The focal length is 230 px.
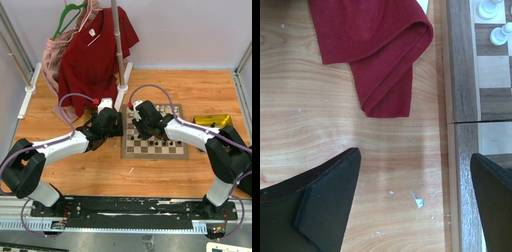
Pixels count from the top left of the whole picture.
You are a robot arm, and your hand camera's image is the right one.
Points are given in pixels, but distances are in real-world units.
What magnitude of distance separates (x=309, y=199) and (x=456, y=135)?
14.0 centimetres

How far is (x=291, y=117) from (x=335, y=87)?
48 mm

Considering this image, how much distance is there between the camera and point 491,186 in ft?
0.34

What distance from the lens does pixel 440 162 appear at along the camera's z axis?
0.716 feet

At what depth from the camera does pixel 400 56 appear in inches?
7.13

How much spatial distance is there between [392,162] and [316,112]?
85mm

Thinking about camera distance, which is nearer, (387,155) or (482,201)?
(482,201)

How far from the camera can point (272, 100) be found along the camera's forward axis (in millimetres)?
219

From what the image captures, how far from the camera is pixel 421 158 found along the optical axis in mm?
218

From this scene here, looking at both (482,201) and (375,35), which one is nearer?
(482,201)

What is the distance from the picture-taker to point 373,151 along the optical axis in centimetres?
21.9

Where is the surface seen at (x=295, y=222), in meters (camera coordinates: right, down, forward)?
(-0.029, 0.031, 0.076)

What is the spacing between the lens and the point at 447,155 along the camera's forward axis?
0.716 ft

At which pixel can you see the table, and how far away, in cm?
(399, 149), 21.9 cm

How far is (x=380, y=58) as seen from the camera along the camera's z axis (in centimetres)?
18.4

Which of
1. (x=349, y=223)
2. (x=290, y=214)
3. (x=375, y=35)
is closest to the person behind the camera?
(x=290, y=214)

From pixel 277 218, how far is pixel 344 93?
0.16m

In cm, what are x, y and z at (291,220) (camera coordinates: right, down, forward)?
(-2.9, 2.9, 7.4)
